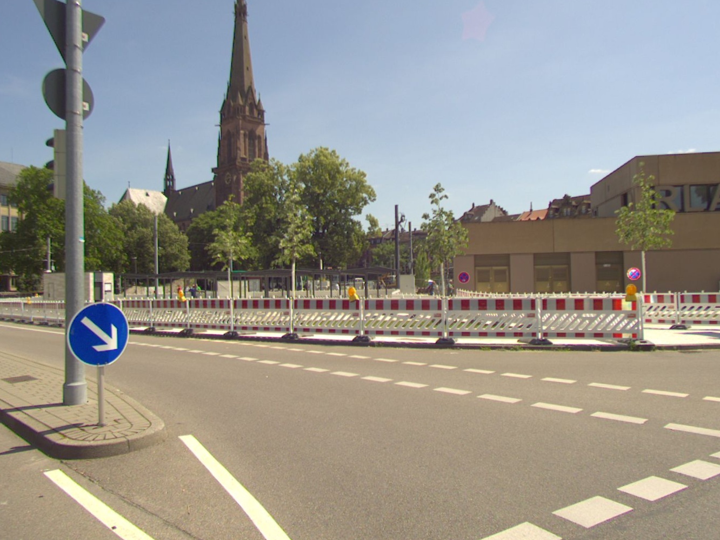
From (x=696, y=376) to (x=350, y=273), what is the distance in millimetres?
23436

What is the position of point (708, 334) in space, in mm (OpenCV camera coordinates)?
(9146, 1648, 14401)

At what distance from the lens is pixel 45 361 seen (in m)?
10.6

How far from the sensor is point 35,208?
76064 mm

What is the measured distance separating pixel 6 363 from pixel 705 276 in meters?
29.0

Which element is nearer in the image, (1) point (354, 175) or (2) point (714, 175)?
(2) point (714, 175)

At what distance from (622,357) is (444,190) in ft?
41.6

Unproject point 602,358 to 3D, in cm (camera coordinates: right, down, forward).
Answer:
(459, 163, 1035)

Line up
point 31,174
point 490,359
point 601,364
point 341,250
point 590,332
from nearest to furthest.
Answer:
point 601,364, point 490,359, point 590,332, point 341,250, point 31,174

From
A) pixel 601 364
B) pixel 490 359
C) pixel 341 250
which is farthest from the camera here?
pixel 341 250

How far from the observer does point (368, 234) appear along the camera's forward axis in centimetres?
7718

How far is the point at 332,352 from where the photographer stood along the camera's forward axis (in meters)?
11.9

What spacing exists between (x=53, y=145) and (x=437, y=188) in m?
17.5

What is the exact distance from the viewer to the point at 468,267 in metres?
28.7

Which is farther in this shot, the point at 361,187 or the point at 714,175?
the point at 361,187

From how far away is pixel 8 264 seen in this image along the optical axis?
75.9 meters

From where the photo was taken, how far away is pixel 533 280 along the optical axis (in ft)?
92.4

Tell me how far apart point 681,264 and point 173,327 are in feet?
78.6

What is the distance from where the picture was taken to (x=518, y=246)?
92.7 feet

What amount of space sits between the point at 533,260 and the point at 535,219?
2.07 metres

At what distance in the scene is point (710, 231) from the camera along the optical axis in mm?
26800

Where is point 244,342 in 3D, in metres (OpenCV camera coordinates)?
(-3.21, 1.94, 14.81)

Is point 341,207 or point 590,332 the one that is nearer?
point 590,332
